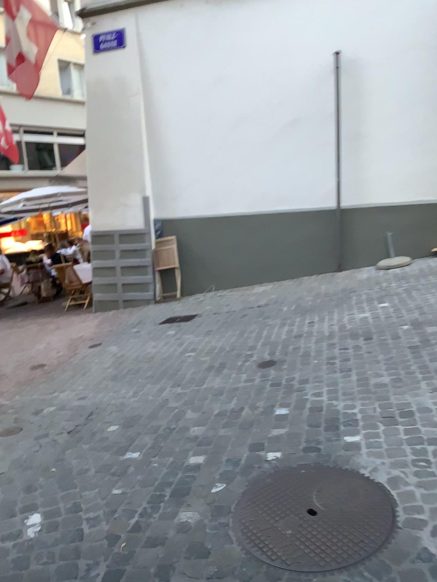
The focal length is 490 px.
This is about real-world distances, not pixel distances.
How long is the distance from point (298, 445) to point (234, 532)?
719 millimetres

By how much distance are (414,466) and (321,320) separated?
257cm

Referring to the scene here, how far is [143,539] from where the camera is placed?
6.94 feet

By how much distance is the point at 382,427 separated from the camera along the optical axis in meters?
2.68

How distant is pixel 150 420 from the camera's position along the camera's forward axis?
131 inches

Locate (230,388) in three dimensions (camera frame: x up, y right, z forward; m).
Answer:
(-0.78, 0.09, 3.65)

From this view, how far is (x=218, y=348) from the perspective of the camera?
184 inches

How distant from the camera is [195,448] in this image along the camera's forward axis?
2836 mm

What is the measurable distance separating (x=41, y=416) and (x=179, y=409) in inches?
45.1

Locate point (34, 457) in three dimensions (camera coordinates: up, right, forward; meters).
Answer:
(-1.07, -1.14, 3.01)

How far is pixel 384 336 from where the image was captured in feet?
13.2

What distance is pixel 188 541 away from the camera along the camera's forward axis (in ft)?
6.74

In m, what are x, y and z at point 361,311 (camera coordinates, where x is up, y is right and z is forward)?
(-0.27, 1.43, 4.80)

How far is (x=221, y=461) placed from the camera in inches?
104

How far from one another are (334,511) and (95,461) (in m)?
1.43

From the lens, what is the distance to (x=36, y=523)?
2293 millimetres

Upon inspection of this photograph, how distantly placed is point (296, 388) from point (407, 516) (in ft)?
4.76
